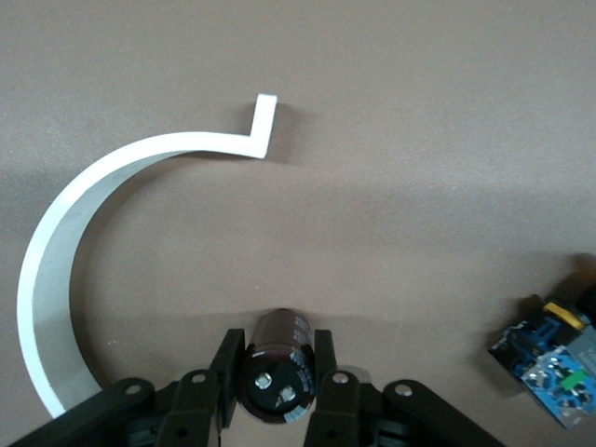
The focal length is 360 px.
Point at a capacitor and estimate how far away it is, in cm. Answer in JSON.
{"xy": [277, 366], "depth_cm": 13.0}
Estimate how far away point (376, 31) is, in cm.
16.3
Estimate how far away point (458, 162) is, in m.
0.171
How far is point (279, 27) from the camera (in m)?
0.161
